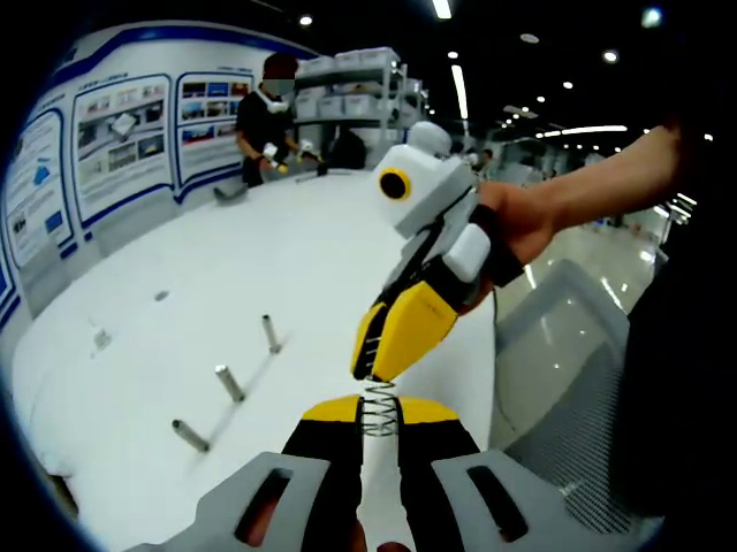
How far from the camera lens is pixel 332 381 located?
0.263m

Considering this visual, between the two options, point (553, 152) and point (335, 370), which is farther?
point (553, 152)

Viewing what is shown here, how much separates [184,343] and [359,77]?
275.8cm

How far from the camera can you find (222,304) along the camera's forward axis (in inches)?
14.16

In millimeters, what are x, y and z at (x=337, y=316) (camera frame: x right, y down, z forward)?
(-52, 51, 358)

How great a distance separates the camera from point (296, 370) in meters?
0.271

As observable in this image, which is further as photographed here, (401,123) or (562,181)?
(401,123)

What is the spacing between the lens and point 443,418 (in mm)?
81

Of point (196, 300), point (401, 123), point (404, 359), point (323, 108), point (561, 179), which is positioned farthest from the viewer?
point (401, 123)

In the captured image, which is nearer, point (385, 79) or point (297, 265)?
point (297, 265)

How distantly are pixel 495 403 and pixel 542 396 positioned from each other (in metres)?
0.065

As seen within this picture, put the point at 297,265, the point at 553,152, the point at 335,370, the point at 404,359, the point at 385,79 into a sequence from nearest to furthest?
the point at 404,359 → the point at 335,370 → the point at 297,265 → the point at 385,79 → the point at 553,152

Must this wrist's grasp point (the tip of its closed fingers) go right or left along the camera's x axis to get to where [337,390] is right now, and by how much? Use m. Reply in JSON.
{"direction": "left", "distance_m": 0.042}

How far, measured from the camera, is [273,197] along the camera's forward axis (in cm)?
96.6

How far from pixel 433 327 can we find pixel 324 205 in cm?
82.4

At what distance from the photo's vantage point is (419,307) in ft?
0.362

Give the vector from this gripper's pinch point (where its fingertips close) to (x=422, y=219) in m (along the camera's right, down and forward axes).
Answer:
(0.034, -0.107, 0.066)

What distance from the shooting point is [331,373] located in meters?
0.273

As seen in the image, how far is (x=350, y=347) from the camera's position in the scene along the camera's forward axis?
0.309 metres

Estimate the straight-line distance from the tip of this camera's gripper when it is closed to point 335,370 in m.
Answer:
0.174

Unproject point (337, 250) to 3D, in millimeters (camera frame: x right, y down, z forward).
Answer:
(-78, -72, 544)

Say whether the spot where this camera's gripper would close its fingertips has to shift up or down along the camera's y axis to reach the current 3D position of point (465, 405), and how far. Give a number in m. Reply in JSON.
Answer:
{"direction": "down", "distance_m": 0.081}

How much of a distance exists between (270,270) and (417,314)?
0.413 m

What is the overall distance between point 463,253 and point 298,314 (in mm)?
290

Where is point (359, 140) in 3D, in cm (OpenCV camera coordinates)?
(-12.6, -139.1, 211.6)

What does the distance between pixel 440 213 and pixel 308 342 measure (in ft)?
0.772

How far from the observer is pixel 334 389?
0.833 feet
